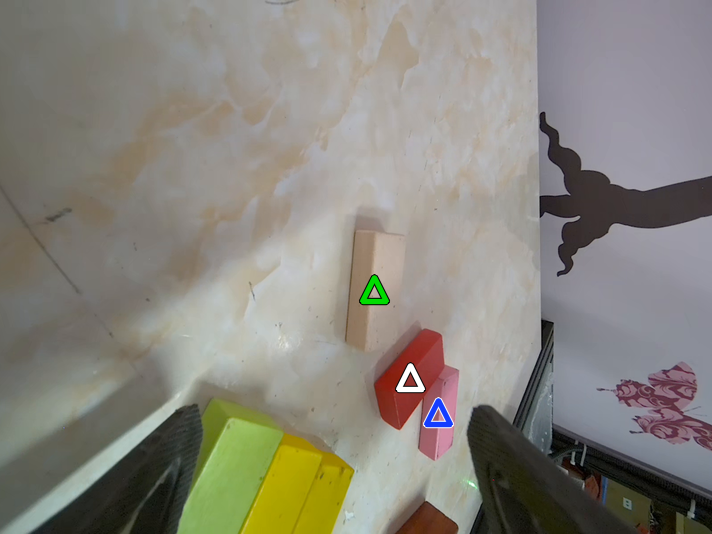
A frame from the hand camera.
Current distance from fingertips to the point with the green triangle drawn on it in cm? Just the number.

7.6

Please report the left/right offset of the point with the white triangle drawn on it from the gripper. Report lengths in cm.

right 4.9

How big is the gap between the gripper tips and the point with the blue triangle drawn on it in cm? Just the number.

16.0

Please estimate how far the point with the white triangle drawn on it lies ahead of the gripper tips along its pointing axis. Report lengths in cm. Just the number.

7.1

